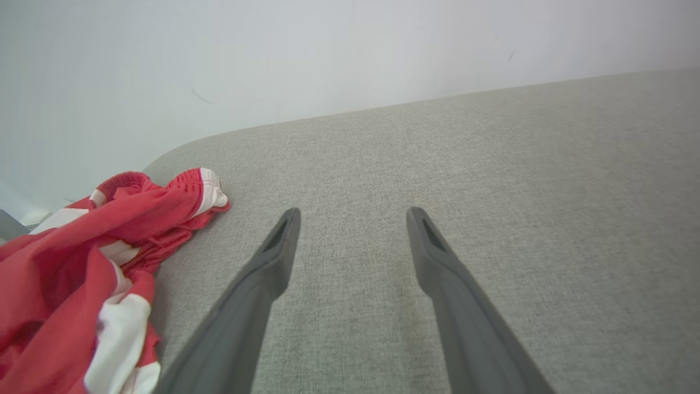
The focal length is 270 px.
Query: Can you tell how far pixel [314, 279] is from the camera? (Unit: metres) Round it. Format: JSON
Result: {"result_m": 0.16}
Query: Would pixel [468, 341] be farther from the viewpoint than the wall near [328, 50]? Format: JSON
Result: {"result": false}
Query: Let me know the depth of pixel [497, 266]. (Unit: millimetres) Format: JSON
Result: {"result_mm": 147}
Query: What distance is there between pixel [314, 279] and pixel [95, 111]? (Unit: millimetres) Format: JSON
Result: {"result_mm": 623}
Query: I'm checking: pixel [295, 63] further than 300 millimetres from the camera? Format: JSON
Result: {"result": true}
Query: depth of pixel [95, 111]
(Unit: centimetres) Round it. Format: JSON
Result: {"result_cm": 49}
